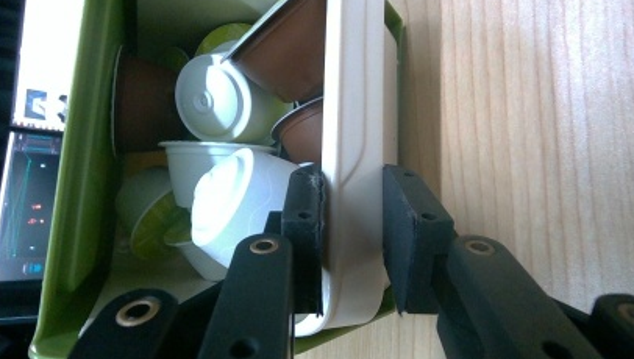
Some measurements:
So which is further, the spot at 481,283 or the green tray at 89,152?
The green tray at 89,152

So which is further, the spot at 49,174 or the spot at 71,327?
The spot at 49,174

So which is further, the spot at 558,131 or the spot at 467,292?
The spot at 558,131

